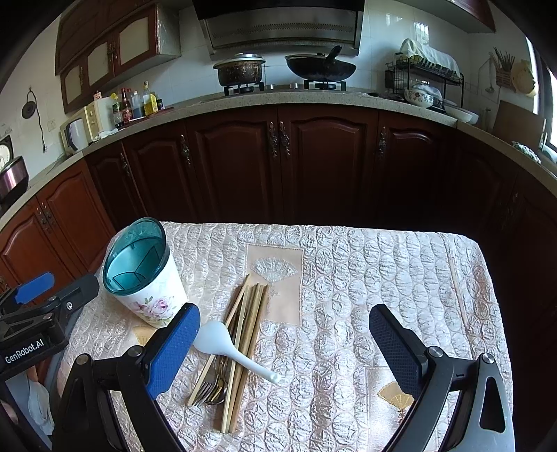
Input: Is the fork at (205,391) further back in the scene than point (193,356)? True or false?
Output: False.
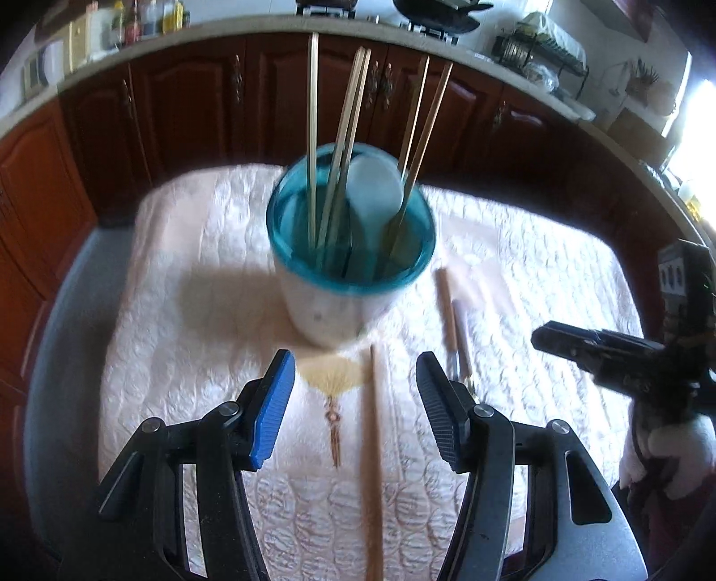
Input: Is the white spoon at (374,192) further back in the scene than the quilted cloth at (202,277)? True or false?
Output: False.
